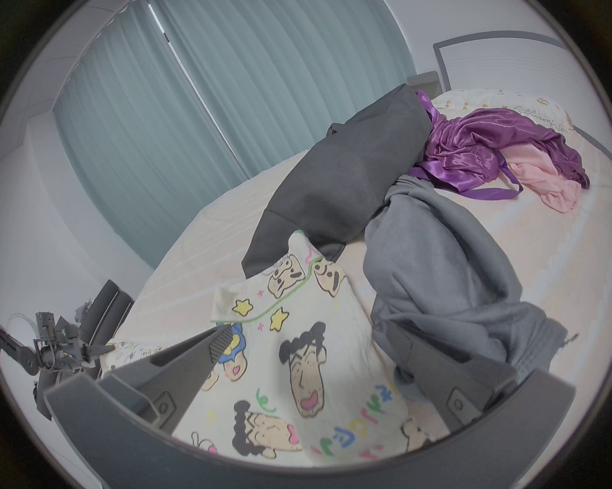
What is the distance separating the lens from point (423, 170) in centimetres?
18.7

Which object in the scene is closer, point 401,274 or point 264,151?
point 401,274

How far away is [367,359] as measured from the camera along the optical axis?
0.251 feet

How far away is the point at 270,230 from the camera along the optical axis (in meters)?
0.183

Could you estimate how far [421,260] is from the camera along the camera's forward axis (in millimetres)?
80

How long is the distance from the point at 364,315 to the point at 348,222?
0.077 meters

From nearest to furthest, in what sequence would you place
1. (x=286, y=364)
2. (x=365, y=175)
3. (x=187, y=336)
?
(x=286, y=364) < (x=365, y=175) < (x=187, y=336)

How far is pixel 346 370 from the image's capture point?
0.074m

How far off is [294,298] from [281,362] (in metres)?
0.057

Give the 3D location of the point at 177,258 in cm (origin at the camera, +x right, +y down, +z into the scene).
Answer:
(-43.2, 4.8, 46.9)

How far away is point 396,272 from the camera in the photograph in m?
0.085

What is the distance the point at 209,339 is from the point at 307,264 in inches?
3.96

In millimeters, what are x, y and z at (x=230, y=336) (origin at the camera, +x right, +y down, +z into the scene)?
(-45, 55, 86)

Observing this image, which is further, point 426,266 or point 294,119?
point 294,119

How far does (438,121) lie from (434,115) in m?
0.013

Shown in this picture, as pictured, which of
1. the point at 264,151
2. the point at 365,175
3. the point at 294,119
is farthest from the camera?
the point at 264,151

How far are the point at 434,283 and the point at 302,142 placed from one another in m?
1.299

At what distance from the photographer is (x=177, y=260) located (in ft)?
1.499

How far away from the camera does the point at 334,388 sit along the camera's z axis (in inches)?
2.69

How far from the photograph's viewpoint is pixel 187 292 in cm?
26.9

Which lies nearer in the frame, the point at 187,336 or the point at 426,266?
the point at 426,266

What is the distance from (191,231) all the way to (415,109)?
0.857 meters

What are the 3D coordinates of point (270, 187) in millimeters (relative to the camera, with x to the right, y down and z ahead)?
(-120, -191, 532)
